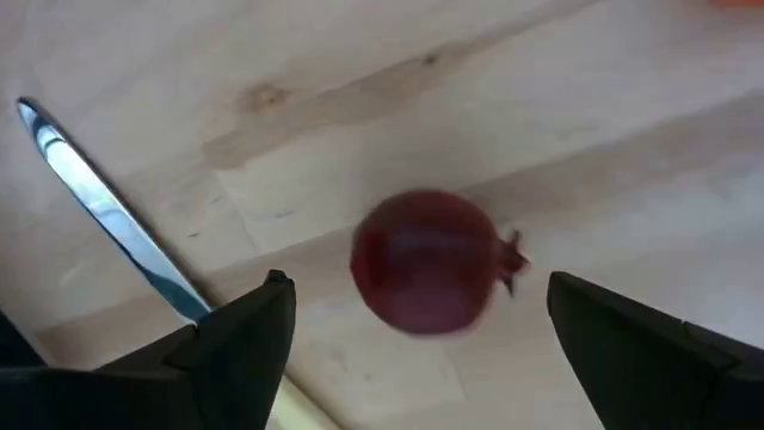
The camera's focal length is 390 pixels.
In the horizontal range covered by the knife at column 108, row 215 and the dark red ball at column 425, row 277, is the knife at column 108, row 215 at the left or right end?
A) left
B) right
Answer: A
Approaching the dark red ball at column 425, row 277 to sweep it over to the knife at column 108, row 215: come at it from the right or left, in camera terms?
A) left
B) right
Answer: B
